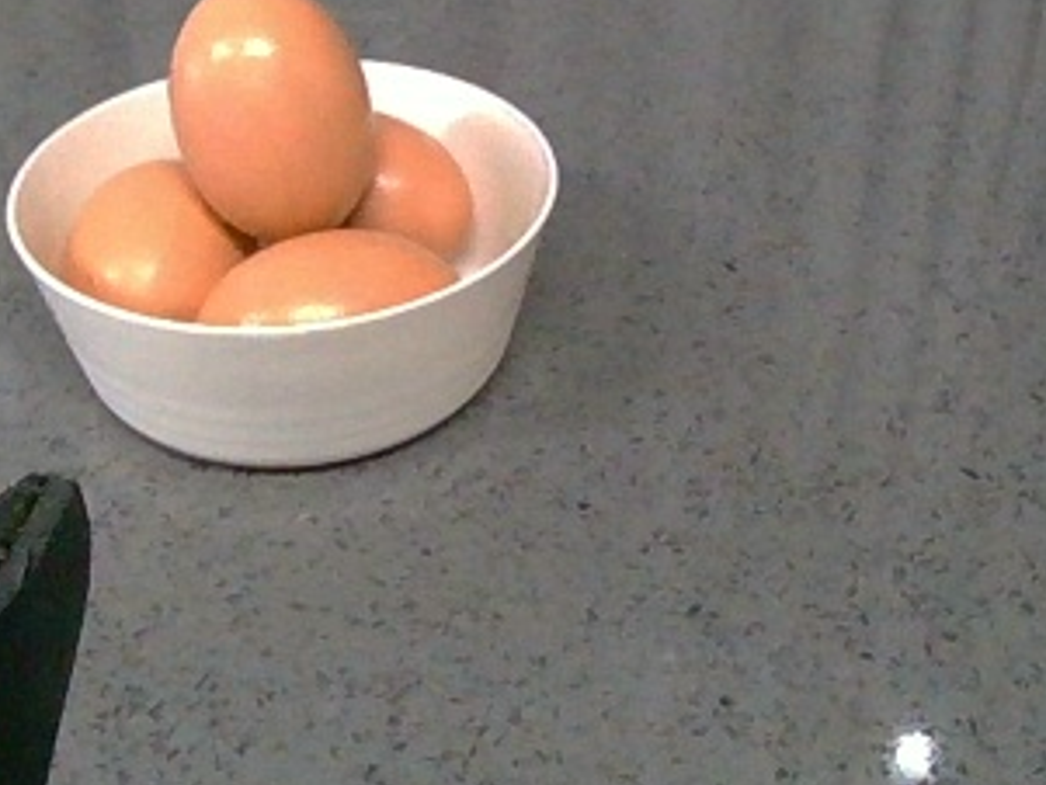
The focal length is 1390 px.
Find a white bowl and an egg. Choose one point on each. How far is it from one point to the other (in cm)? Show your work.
White bowl: pixel (321, 394), depth: about 27.3 cm
Egg: pixel (269, 74), depth: about 28.7 cm
Offset in the image plane: about 6.6 cm
Depth offset = 28.7 - 27.3 = 1.4 cm
Total distance = sqrt(offset in the image plane^2 + depth offset^2) = sqrt(6.6^2 + 1.4^2) = 6.7 cm
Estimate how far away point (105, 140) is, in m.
0.332
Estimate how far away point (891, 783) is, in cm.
22.9
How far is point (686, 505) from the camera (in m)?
0.286
